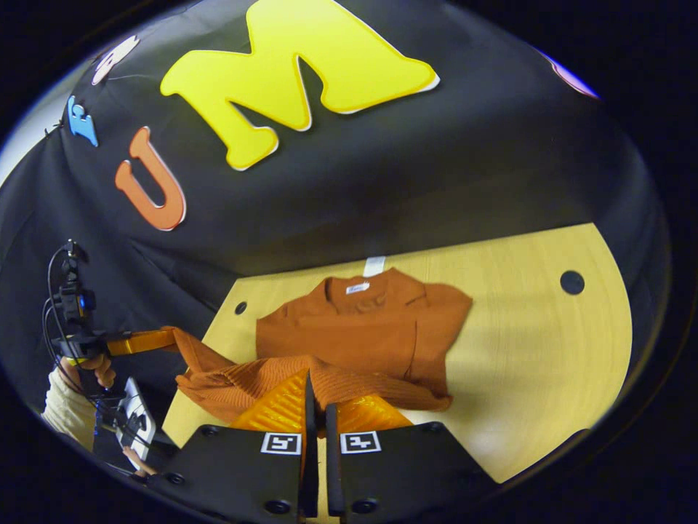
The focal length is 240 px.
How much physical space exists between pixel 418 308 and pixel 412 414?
0.682 ft

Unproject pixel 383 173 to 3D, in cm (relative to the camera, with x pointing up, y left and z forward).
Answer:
(15.0, -5.5, 32.9)

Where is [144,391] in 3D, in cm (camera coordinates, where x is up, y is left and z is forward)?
(-75.1, 100.1, 65.3)

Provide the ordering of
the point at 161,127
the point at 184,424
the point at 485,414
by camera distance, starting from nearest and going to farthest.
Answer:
the point at 485,414, the point at 161,127, the point at 184,424

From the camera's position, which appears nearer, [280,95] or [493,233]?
[280,95]

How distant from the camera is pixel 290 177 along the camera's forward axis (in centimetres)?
35.3

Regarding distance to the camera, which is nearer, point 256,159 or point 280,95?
point 280,95

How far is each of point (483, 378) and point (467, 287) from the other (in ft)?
0.636

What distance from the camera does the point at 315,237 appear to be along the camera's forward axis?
0.493 meters

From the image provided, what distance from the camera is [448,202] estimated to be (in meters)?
0.363

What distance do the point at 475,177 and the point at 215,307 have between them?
0.992 meters

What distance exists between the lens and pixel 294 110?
0.840ft

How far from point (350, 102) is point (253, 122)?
152mm

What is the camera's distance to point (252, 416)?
0.245 feet

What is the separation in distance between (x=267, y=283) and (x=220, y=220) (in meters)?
0.302

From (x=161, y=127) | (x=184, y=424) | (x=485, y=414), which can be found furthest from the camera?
(x=184, y=424)

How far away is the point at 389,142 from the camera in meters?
0.280

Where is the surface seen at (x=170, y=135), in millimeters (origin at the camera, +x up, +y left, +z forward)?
(299, 344, 300)

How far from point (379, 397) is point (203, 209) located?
1.758 feet

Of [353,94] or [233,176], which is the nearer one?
[353,94]

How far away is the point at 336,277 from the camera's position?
0.585m

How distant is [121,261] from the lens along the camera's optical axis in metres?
0.608

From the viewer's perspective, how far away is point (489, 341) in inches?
12.19
